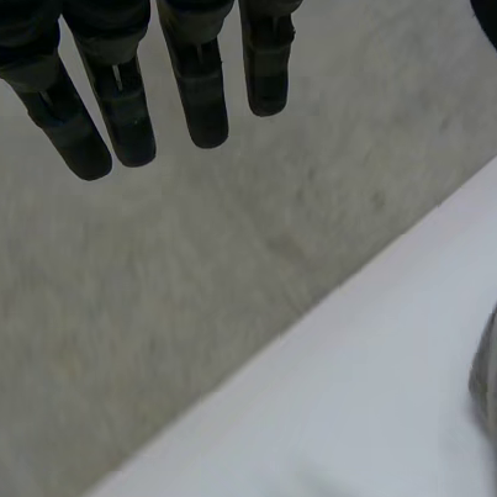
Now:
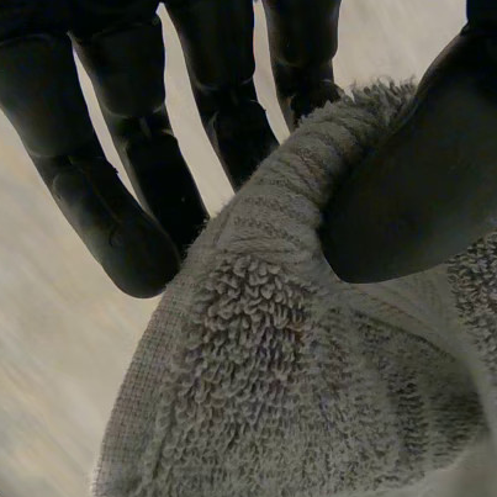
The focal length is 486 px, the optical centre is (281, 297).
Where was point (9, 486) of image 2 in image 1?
out of view
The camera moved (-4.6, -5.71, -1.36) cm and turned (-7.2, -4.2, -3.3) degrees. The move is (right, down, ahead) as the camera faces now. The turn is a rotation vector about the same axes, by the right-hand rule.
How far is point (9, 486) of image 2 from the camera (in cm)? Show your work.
Match in image 1: out of view, so can't triangulate
Depth ~ 60.9 cm
